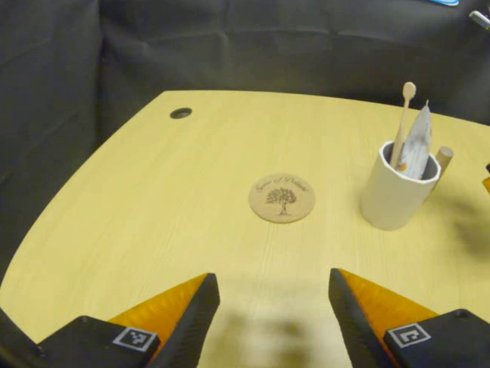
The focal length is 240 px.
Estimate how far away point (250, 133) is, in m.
0.61
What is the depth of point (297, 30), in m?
0.60
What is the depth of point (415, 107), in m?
0.66
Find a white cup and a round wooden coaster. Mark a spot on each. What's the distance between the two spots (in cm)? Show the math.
White cup: at (394, 194), depth ≈ 32.0 cm
Round wooden coaster: at (280, 194), depth ≈ 45.7 cm
Offset in the image plane ≈ 16.4 cm
Depth offset = 45.7 - 32.0 = 13.7 cm
Distance = sqrt(offset in the image plane^2 + depth offset^2) = sqrt(16.4^2 + 13.7^2) = 21.4 cm
